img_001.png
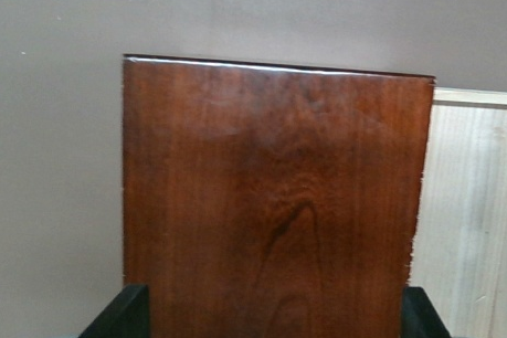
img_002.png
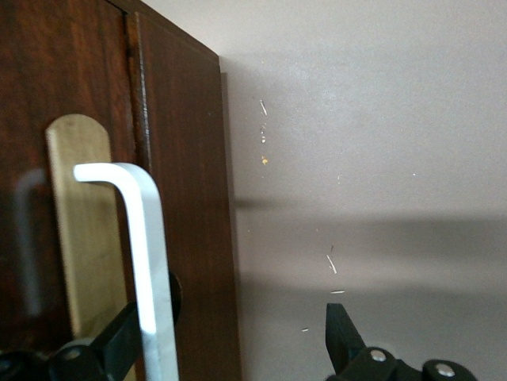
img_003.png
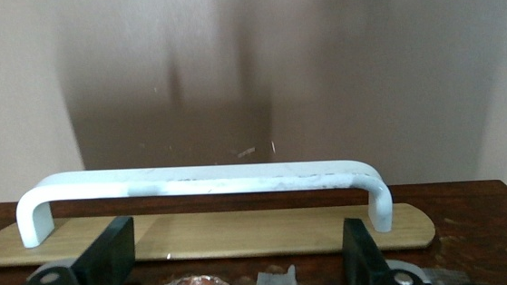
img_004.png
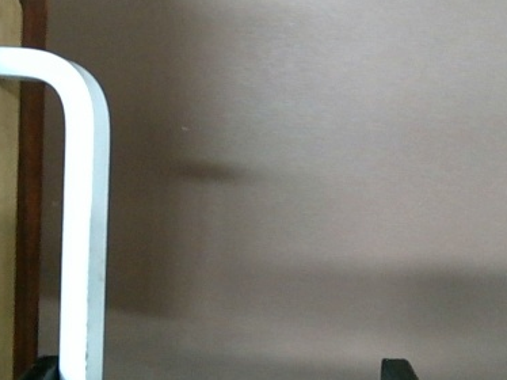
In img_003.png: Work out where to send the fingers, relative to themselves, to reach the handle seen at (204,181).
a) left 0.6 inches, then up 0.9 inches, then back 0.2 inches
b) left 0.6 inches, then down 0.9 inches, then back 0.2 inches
a
